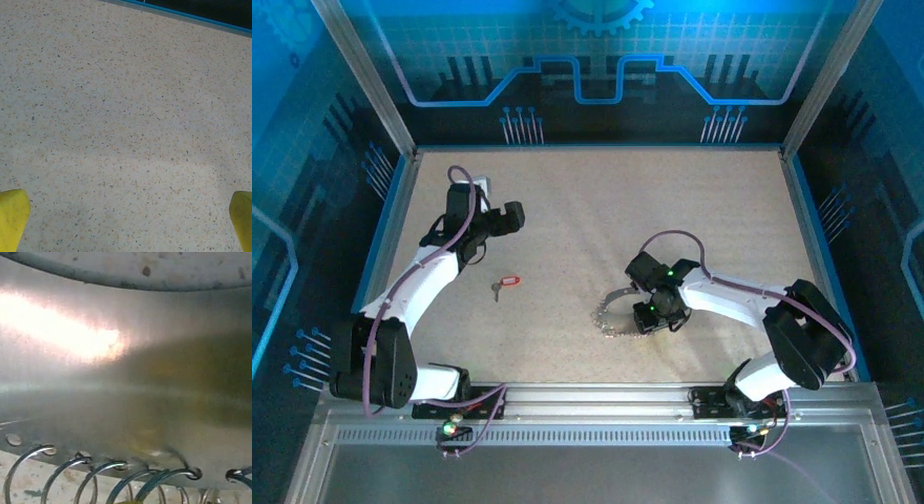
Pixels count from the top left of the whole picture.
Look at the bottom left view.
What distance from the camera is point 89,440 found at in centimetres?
11.2

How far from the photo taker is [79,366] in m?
0.104

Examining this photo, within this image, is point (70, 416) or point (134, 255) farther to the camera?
point (70, 416)

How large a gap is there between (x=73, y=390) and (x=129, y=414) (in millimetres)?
15

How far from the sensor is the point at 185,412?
0.101m

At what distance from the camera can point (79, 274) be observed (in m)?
0.095

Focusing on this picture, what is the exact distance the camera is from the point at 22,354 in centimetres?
10.7

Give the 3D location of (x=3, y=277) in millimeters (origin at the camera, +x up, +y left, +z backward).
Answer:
(23, 27, -100)

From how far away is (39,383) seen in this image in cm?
11.0

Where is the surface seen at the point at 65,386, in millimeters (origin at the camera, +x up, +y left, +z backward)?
(-2, 15, -108)

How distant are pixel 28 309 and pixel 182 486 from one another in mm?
58

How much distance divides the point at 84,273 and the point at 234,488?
0.210 feet

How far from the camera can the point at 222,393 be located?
96 mm

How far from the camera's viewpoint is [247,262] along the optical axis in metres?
0.084

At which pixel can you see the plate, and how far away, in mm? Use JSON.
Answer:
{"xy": [175, 361], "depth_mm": 97}

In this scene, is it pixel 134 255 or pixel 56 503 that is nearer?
pixel 134 255

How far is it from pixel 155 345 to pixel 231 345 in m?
0.017
